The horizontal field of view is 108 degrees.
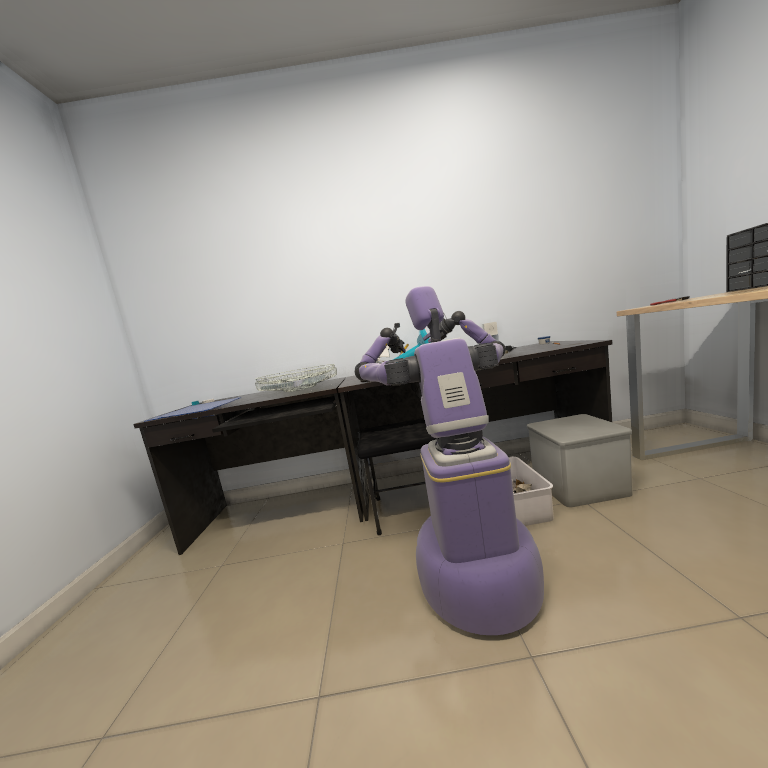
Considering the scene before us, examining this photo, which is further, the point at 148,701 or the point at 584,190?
the point at 584,190

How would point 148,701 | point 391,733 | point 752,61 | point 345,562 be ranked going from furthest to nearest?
point 752,61
point 345,562
point 148,701
point 391,733

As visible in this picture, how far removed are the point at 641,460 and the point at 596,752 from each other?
1520 mm

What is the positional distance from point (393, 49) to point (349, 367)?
189.0 centimetres

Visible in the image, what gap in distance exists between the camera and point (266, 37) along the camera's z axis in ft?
4.779

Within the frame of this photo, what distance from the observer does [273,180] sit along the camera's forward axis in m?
1.700

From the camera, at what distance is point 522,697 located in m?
0.696

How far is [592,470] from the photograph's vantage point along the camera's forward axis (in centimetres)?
131.1

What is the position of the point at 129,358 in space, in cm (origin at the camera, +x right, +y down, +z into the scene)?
(-164.0, -16.4, 178.6)

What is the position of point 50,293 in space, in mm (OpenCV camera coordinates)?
(-1687, -458, 1402)

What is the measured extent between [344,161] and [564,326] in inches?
69.84

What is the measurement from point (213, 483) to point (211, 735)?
134.3cm

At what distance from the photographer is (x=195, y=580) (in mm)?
1290

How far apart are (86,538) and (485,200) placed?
2.889m

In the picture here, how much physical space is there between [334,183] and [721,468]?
2664mm

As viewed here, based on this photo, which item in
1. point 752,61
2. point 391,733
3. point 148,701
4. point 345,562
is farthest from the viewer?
point 752,61

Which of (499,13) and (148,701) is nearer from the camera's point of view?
(148,701)

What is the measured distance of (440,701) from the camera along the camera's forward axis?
2.349ft

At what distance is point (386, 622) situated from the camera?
3.091 ft

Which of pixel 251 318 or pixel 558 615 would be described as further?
pixel 251 318

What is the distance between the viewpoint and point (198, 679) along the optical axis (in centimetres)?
86.7

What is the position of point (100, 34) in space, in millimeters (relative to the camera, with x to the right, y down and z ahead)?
(-1357, -1673, 1327)

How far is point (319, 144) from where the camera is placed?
1.682m
